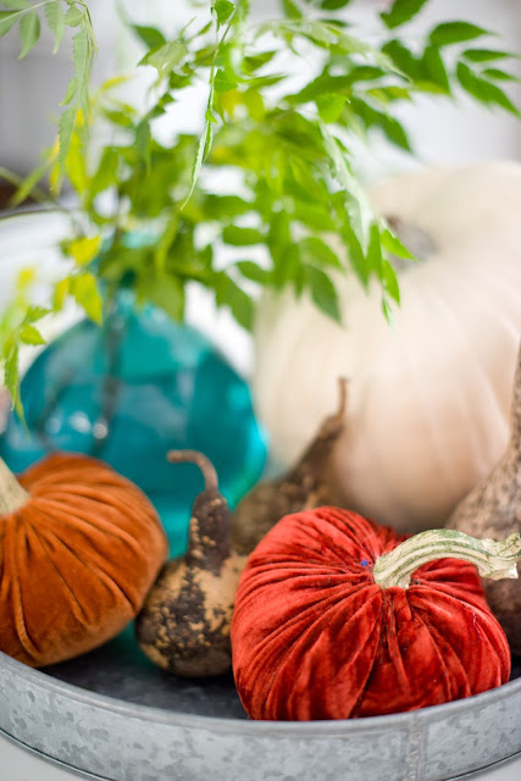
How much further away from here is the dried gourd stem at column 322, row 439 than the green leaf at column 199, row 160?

About 0.170 meters

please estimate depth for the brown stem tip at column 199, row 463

About 0.587 meters

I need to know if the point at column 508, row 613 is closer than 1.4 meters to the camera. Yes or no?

Yes

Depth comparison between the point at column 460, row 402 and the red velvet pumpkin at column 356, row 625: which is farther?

The point at column 460, row 402

